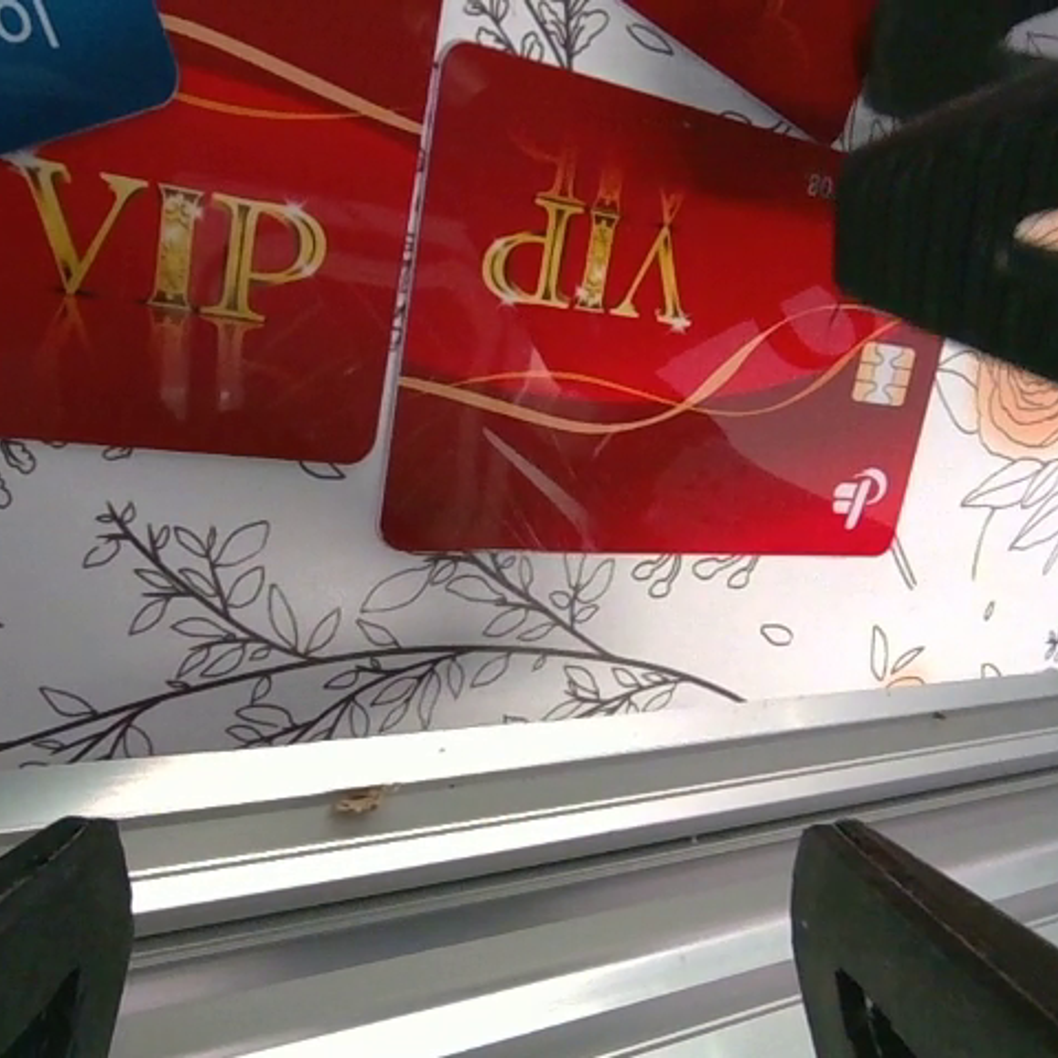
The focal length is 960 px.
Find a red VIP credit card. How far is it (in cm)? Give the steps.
Location: (660, 402)
Edges: (643, 550), (702, 113)
Span in pixels = sqrt((702 - 643)**2 + (550 - 113)**2) = 441 px
Actual span ~ 5.3 cm
Distance from the camera = focal length * actual span / span in pixels = 960 * 5.3 / 441 = 11.5 cm
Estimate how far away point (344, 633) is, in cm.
10.9
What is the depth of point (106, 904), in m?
0.09
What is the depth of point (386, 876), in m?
0.13
